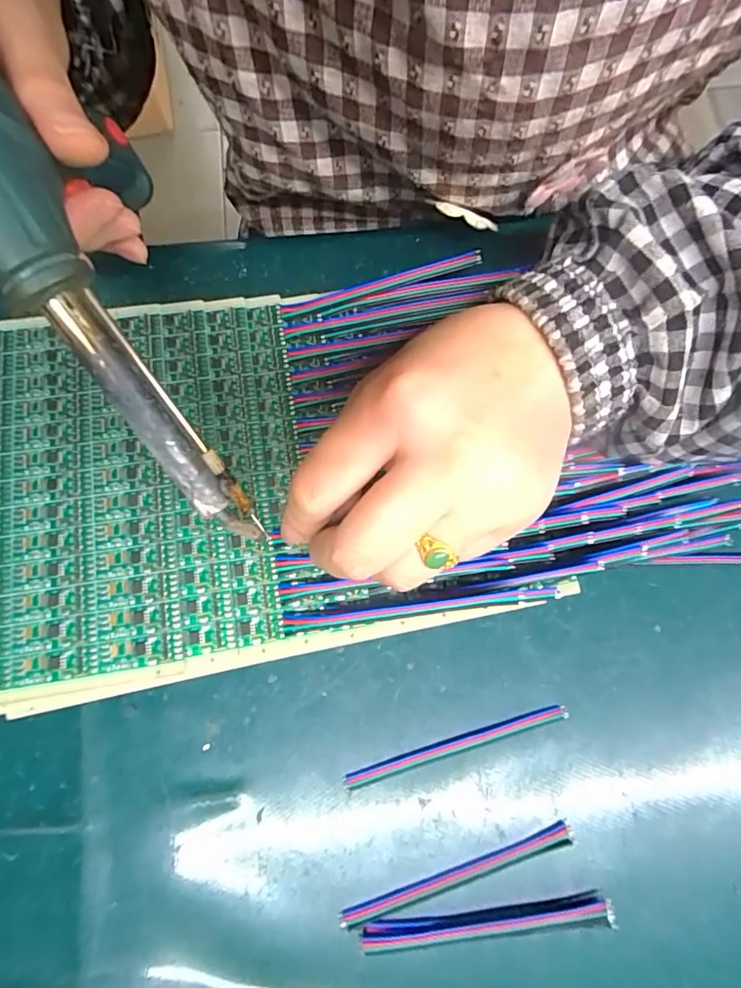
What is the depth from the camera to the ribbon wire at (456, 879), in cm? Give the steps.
Edge pixels: (339, 921), (569, 829)
Actual size parallel to the image plane ≈ 9.9 cm
Apparent size = sqrt((569 - 339)^2 + (921 - 829)^2) = 248 px
Focal length ≈ 490 px
Depth = focal length * actual size / apparent size = 490 * 9.9 / 248 = 19.6 cm
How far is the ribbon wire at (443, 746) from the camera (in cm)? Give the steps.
Edge pixels: (344, 783), (565, 708)
Actual size parallel to the image plane ≈ 9.9 cm
Apparent size = sqrt((565 - 344)^2 + (783 - 708)^2) = 233 px
Depth = focal length * actual size / apparent size = 490 * 9.9 / 233 = 20.8 cm
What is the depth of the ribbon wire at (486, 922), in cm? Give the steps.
Edge pixels: (361, 935), (610, 907)
Actual size parallel to the image plane ≈ 9.9 cm
Apparent size = sqrt((610 - 361)^2 + (935 - 907)^2) = 251 px
Depth = focal length * actual size / apparent size = 490 * 9.9 / 251 = 19.3 cm
